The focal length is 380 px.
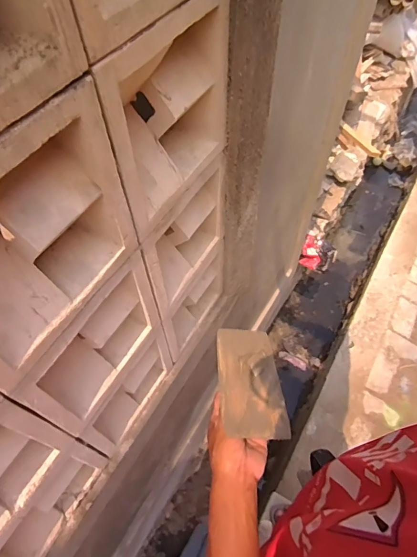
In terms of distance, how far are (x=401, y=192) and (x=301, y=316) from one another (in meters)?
1.06

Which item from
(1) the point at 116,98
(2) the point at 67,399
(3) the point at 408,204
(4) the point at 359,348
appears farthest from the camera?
(3) the point at 408,204

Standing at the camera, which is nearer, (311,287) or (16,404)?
(16,404)

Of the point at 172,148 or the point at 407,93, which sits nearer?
the point at 172,148

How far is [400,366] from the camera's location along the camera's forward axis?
1561 mm

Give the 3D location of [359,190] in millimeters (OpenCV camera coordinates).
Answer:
(928, -538, 2353)

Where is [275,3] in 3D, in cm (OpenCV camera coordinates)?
(7.5, -31.1, 43.3)

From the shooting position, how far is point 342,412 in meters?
1.46

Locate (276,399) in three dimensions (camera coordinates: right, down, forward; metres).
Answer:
(0.088, 0.156, 0.497)

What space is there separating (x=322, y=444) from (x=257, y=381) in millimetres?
1052

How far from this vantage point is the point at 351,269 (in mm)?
2210

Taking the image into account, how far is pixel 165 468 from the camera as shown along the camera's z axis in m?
1.10

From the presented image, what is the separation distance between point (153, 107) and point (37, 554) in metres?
0.65

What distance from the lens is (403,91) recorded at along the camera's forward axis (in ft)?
7.63

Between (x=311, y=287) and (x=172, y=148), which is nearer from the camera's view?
(x=172, y=148)

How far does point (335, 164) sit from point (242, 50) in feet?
5.33

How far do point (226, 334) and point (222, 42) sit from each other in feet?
1.19

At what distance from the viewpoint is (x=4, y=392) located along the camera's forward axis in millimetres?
339

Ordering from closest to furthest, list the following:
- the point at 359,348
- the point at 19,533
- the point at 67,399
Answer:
the point at 67,399
the point at 19,533
the point at 359,348

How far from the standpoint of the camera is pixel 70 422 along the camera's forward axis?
47.0 cm

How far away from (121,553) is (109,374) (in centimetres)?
80.5

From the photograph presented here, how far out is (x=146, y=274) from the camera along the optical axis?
485 millimetres

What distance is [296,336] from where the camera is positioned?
6.452 ft
